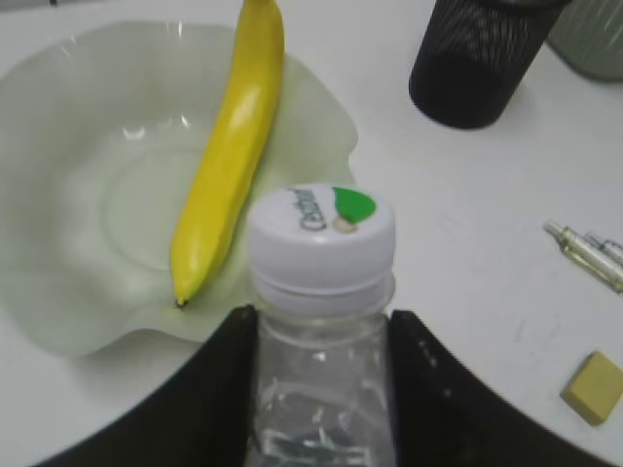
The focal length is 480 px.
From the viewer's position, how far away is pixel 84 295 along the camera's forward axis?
9.51 inches

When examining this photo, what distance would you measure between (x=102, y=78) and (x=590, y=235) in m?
0.33

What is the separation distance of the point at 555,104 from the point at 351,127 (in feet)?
0.69

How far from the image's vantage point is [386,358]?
0.11m

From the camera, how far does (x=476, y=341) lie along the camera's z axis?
272 mm

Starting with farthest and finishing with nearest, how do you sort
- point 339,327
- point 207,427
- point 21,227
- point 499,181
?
point 499,181 > point 21,227 > point 339,327 > point 207,427

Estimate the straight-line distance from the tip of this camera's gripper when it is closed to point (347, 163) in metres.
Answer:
0.16

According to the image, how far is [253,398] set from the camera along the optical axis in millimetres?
109

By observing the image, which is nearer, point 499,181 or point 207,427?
point 207,427

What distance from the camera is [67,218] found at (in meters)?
0.28

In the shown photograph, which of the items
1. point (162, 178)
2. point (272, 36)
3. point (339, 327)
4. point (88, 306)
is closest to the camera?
point (339, 327)

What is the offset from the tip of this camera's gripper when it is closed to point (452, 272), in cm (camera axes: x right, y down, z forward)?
(8.4, 0.0, 17.5)

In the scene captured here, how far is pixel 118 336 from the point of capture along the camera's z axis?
19.8 centimetres

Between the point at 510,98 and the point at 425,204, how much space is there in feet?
0.38

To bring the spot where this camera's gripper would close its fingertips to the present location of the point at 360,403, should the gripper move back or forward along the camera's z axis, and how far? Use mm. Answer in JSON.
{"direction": "back", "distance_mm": 18}

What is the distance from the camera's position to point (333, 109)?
28.6 centimetres

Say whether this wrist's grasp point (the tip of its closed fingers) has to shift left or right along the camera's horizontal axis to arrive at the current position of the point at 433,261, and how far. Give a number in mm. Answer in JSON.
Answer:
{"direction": "right", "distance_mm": 73}

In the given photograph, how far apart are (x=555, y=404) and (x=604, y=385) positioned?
27 mm

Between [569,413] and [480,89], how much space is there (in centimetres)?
20.9

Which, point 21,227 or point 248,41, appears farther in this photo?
point 248,41

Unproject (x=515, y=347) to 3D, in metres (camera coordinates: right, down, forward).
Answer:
(0.115, 0.075, 0.272)

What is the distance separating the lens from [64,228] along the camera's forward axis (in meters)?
0.28

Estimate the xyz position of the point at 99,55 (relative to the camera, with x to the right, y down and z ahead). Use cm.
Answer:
(-13.0, -9.8, 29.6)

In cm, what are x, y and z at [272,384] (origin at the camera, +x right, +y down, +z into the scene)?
(-0.9, 3.8, 10.8)

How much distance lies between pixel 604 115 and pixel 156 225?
0.36 metres

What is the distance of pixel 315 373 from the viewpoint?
102 mm

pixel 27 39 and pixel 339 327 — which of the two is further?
pixel 27 39
